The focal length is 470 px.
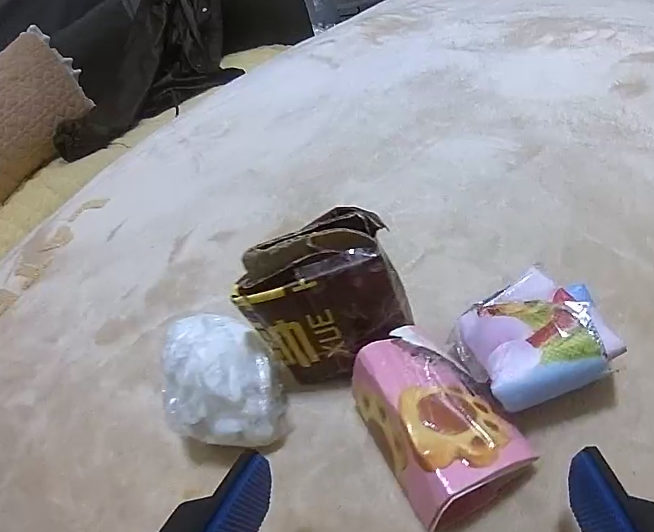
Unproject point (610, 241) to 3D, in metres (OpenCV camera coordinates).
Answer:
(0.129, -0.015, 0.188)

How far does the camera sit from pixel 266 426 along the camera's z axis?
161 mm

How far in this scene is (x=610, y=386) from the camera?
0.457 feet

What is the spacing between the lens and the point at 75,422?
0.678 feet

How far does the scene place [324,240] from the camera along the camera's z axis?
15.7 centimetres

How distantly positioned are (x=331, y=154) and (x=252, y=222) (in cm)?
7.8

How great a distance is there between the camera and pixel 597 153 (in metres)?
0.241

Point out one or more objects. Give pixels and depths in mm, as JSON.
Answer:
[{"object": "brown packet", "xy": [327, 303], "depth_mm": 159}, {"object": "white crumpled wad", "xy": [220, 379], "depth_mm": 159}, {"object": "pink wrapper", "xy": [441, 434], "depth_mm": 126}, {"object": "pale blue packet", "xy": [540, 337], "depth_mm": 134}]

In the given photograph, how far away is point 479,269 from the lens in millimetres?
198

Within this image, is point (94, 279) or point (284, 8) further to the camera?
point (284, 8)

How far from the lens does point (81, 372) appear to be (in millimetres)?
235

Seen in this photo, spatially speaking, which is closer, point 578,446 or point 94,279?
point 578,446

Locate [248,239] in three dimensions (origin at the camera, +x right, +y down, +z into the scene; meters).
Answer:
(-0.046, -0.016, 0.273)

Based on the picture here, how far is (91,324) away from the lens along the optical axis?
0.265 metres

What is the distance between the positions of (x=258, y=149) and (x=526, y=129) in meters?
0.205

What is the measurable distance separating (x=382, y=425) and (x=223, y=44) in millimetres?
1358

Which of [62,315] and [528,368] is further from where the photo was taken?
[62,315]

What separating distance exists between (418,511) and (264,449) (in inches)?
2.57
